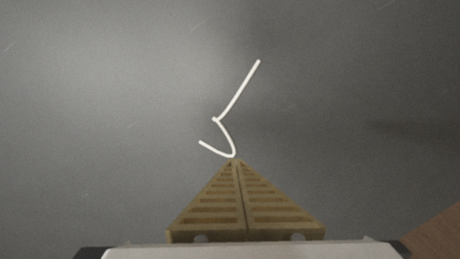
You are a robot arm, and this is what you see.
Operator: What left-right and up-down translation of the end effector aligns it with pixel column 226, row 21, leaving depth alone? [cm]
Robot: 0.3 cm left, then 12.9 cm up.
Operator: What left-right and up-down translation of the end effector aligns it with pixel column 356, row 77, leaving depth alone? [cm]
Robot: 20.2 cm right, then 5.5 cm up.
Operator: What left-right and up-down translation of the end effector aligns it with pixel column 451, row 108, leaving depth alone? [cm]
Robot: 38.5 cm right, then 0.3 cm up.
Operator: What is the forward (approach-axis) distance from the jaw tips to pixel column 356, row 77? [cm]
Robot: 16.0 cm.
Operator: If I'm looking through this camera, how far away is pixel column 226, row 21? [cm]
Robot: 24.1 cm.
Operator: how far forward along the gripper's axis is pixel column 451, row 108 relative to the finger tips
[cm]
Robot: 16.2 cm.
